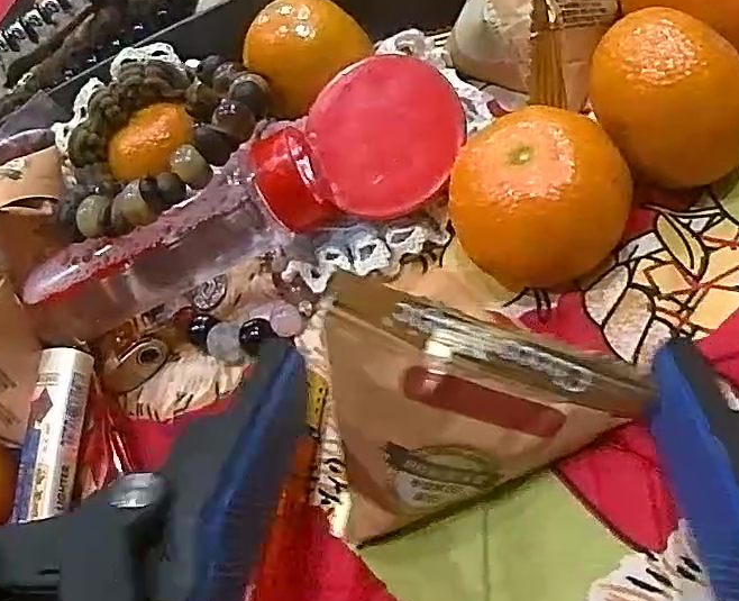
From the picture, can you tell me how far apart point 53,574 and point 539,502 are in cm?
8.2

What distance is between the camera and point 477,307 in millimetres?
146

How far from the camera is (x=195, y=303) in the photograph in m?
0.18

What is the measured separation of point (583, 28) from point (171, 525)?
14.3 centimetres

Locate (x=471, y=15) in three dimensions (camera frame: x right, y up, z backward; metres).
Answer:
(0.025, 0.072, -0.164)

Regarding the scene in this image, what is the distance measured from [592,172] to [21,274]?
0.489 feet

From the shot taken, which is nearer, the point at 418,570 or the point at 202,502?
the point at 202,502

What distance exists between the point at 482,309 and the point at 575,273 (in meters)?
0.02

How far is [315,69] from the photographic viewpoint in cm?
17.3

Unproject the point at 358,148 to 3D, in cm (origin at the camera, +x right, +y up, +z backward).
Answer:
(-0.3, 3.4, -15.5)

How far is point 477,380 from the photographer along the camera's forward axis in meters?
0.10

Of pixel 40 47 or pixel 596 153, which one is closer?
pixel 596 153

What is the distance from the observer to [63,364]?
0.17 meters

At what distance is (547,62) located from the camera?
15.2cm

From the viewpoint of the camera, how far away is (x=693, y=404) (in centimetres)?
9.4

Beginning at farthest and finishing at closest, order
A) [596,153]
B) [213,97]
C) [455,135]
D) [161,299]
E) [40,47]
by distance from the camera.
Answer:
1. [40,47]
2. [213,97]
3. [161,299]
4. [455,135]
5. [596,153]

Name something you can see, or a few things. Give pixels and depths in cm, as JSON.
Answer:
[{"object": "brown paper sachet", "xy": [477, 412], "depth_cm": 10.4}]

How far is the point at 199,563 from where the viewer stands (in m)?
0.07
